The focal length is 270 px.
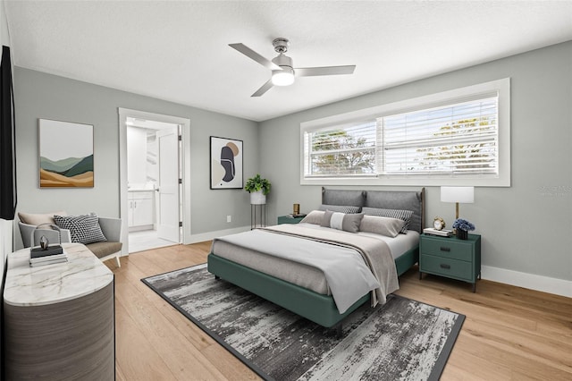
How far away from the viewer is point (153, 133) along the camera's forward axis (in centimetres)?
672

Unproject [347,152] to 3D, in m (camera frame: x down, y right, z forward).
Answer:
(-0.66, 1.06, 4.63)

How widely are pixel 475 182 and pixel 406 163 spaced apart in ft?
2.92

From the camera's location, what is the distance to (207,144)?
525cm

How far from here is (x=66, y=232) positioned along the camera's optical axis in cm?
282

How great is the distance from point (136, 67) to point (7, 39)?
1.12 metres

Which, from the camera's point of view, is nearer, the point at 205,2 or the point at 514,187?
the point at 205,2

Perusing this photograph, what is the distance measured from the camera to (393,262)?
279 centimetres

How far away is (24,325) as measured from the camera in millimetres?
1126

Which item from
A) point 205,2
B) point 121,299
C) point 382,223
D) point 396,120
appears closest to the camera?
point 205,2

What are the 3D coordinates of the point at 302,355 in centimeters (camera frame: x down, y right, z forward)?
(114, 11, 186)

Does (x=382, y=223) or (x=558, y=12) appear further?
(x=382, y=223)

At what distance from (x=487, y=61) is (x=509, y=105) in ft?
1.93

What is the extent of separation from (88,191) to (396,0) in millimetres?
4331

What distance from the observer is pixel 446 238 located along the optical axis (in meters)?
3.06

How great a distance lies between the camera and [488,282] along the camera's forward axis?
3.15 meters

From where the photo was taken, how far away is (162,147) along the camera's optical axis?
5562 millimetres

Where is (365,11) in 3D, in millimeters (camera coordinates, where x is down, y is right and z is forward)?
(-1489, 665, 2229)

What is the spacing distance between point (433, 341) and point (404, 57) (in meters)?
2.83

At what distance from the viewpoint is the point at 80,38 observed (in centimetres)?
264

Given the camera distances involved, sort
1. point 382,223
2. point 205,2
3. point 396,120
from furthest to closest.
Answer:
point 396,120 → point 382,223 → point 205,2

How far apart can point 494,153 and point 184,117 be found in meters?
4.73
